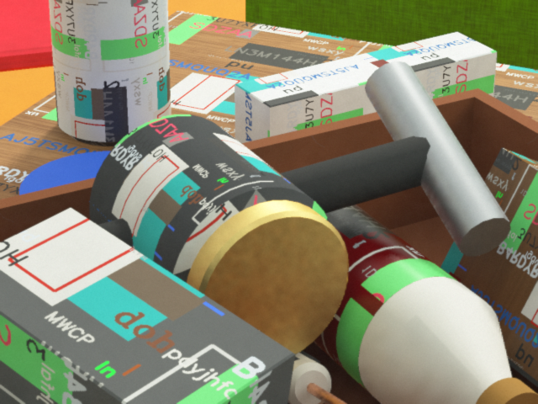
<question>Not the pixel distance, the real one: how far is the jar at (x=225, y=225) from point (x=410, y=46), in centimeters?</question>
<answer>42 cm</answer>
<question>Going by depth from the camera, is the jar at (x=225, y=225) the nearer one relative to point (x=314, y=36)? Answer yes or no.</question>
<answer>yes</answer>
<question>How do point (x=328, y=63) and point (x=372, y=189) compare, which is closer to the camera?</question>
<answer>point (x=372, y=189)</answer>
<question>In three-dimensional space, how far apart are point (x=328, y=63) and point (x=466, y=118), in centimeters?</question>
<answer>16 cm</answer>
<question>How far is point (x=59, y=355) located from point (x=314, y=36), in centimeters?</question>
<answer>66 cm</answer>
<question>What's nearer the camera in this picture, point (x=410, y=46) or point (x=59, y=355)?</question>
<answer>point (x=59, y=355)</answer>
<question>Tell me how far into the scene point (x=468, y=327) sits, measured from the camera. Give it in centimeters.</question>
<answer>67 cm</answer>
